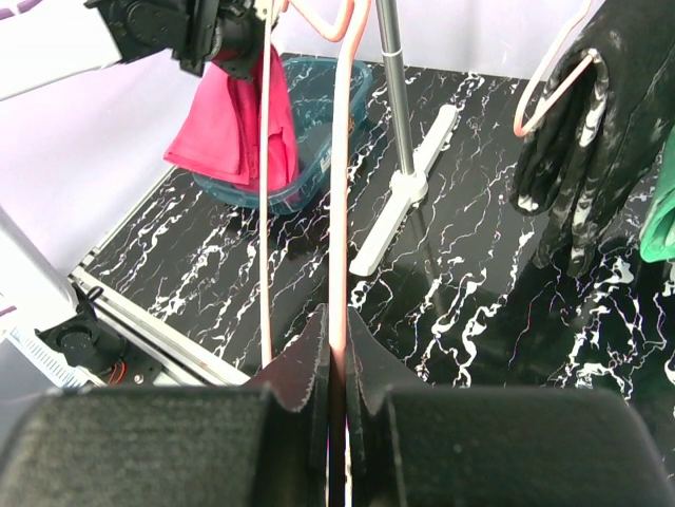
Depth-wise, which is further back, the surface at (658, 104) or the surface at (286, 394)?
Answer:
surface at (658, 104)
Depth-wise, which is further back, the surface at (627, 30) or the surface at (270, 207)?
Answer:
surface at (270, 207)
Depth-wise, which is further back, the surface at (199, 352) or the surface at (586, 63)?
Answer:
surface at (199, 352)
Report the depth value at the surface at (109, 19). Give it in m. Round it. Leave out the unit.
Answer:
0.38
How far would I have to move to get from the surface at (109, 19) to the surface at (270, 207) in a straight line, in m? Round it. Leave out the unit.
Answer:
0.38
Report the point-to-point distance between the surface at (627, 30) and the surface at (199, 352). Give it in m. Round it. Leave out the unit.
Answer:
0.62
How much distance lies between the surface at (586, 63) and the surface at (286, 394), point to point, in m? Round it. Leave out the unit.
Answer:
0.32
